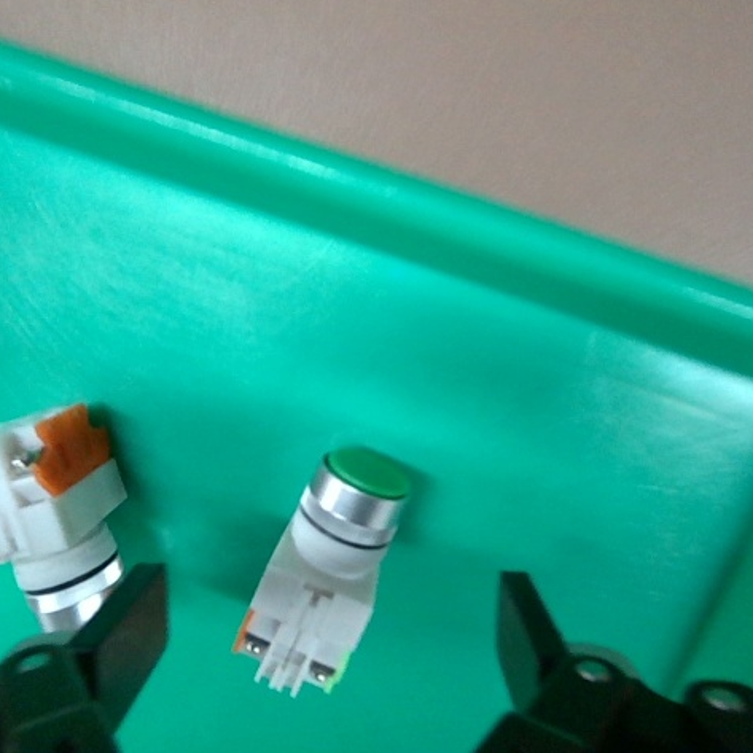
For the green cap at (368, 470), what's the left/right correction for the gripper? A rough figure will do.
1 cm to the right.

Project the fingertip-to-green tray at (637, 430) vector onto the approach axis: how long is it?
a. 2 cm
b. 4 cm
a

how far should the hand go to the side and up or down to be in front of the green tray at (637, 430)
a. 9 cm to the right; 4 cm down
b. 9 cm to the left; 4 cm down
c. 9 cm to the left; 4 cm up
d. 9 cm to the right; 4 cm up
d

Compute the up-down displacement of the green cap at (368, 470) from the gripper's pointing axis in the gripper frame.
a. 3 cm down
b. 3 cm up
b

